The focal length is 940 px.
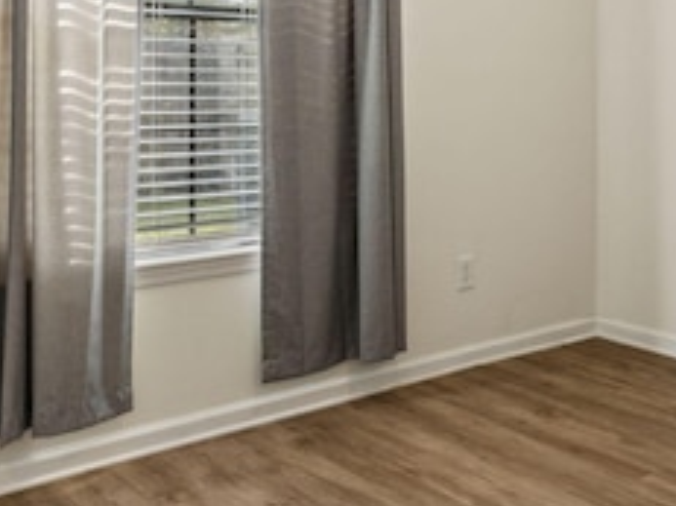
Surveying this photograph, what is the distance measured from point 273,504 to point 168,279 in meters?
0.83

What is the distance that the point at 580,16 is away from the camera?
4.10 m

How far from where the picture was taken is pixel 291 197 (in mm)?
3352

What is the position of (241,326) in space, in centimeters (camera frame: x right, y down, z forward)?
(-30, 23, 343)

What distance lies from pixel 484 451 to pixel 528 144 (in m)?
1.48

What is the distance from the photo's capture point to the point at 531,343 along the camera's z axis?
4.16 m

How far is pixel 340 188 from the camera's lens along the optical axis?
3.46m

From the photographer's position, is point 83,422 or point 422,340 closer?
point 83,422

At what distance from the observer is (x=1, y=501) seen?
3.02 m

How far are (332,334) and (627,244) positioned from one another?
1488mm

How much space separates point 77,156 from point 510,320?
1.97 meters

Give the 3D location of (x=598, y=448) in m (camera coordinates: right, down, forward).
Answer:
(0.84, 0.63, 3.04)

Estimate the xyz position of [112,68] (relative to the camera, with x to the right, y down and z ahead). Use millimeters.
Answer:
(-655, -565, 2974)

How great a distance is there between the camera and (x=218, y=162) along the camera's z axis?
332 cm

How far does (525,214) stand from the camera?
4062mm

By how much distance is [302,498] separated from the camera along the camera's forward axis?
2876 mm

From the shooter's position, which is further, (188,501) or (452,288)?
(452,288)

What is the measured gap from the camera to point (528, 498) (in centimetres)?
274

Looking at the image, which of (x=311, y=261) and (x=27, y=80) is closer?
(x=27, y=80)

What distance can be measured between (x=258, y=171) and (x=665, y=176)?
5.83ft

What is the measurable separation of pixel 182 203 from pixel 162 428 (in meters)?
0.72
